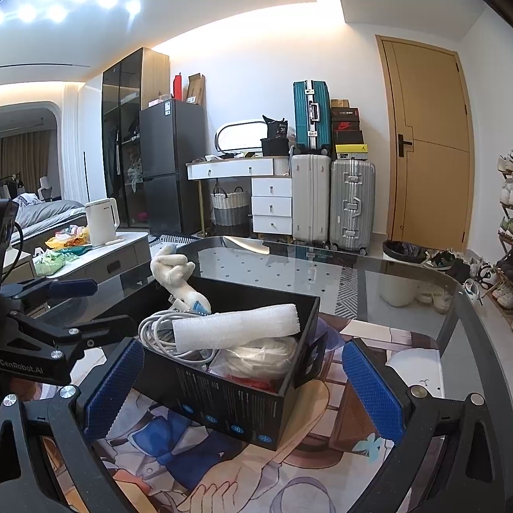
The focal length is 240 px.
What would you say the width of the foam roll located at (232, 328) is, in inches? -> 1.0
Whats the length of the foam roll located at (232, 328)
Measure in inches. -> 3.5
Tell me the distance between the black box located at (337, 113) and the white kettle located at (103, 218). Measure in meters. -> 1.847
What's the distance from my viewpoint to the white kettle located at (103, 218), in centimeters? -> 101.6
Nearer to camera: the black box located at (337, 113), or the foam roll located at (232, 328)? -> foam roll
